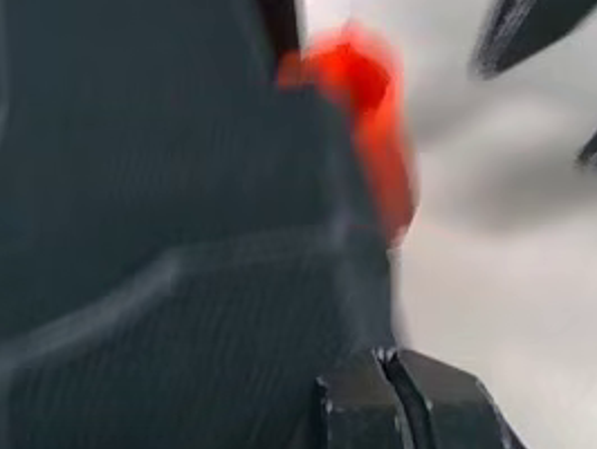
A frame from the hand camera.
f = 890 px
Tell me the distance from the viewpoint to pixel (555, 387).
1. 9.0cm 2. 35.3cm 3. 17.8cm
3
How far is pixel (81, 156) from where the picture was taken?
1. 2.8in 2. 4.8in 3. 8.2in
2
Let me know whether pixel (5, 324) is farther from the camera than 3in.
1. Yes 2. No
1
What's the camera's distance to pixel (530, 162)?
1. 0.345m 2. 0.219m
2
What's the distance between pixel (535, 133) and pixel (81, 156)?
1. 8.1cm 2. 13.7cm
2
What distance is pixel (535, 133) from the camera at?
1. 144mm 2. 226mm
2
